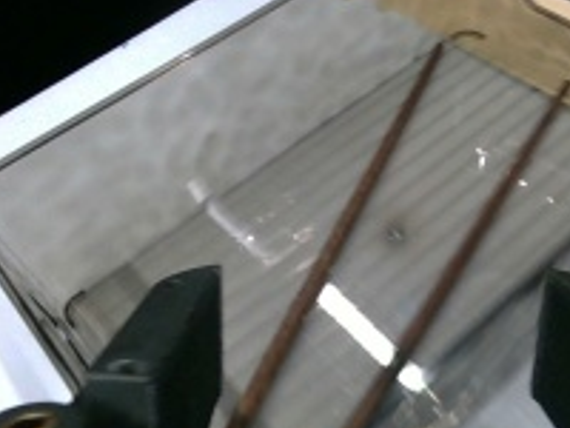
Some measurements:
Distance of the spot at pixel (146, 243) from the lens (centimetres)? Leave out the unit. 28.2
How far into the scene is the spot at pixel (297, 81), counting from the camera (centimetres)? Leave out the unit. 28.7
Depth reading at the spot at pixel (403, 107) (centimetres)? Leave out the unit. 31.0
